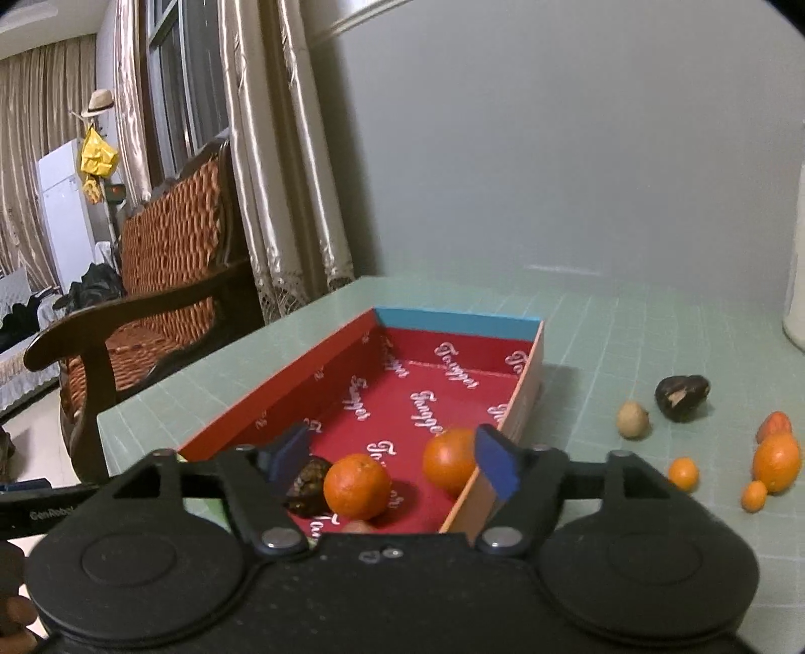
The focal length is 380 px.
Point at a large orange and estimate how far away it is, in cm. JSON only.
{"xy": [356, 482], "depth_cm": 19.5}
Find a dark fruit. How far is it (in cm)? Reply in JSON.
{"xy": [680, 394], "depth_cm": 21.4}
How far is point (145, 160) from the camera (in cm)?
144.3
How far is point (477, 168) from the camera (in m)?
0.547
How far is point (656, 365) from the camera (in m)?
0.294
